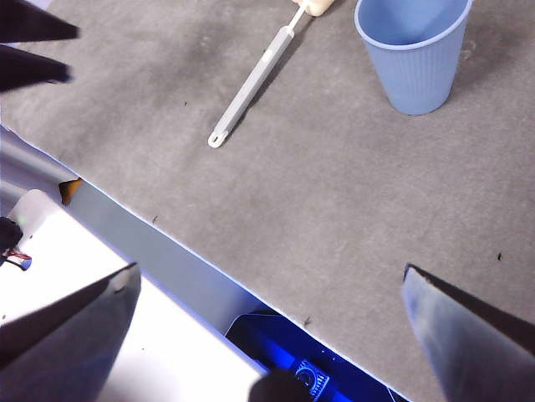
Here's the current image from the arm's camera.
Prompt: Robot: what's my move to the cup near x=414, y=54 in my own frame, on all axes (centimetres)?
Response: 10.2 right, then 7.1 up, then 17.7 forward

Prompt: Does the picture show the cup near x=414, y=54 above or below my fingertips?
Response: above

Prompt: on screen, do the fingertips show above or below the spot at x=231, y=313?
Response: above

